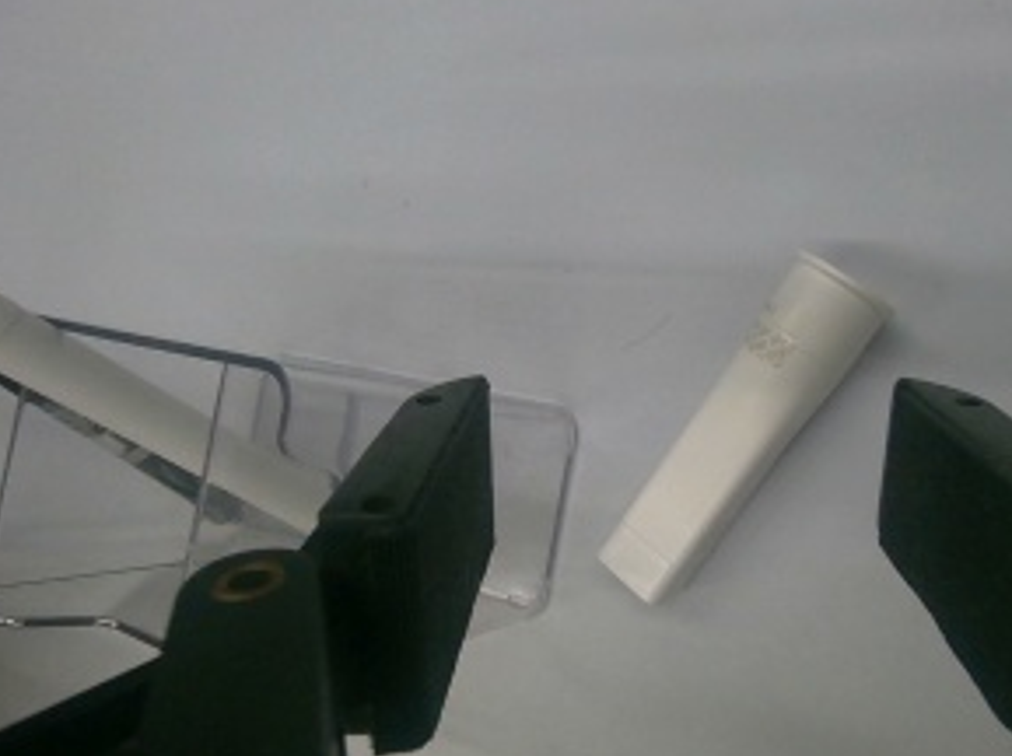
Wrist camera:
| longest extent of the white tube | 8.7 centimeters |
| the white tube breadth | 2.1 centimeters |
